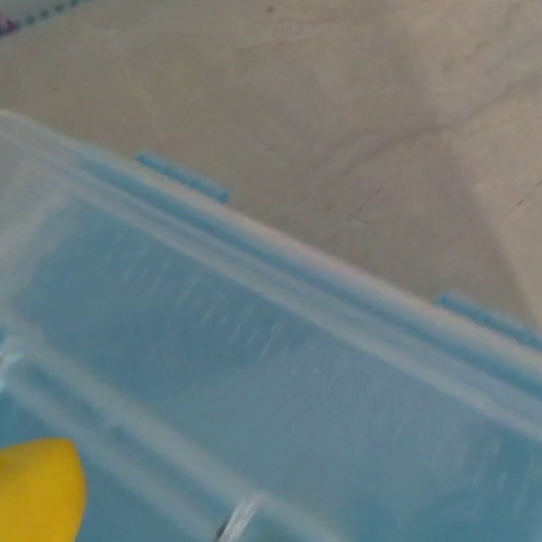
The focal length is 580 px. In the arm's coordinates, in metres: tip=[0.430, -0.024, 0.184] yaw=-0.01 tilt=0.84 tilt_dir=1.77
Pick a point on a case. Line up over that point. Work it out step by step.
Case: at (263, 397)
Going straight down, the gripper lands at: (454, 466)
Error right in the picture ≈ -0.088 m
Error up in the picture ≈ 0.031 m
Picture right, in the arm's axes = (cos(yaw), sin(yaw)) = (cos(-0.01), sin(-0.01)) = (1.000, -0.010)
Picture up, in the arm's axes = (-sin(yaw), cos(yaw)) = (0.010, 1.000)
Move = error right * picture right + error up * picture up = -0.088 * (1.000, -0.010) + 0.031 * (0.010, 1.000) = (-0.088, 0.032) m
New position = tip + move = (0.430, -0.024) + (-0.088, 0.032) = (0.342, 0.008) m
Length of the move = sqrt((-0.088)^2 + 0.032^2) = 0.094 m
Lined up already (within 0.02 m)? 0.094 >= 0.02, so no
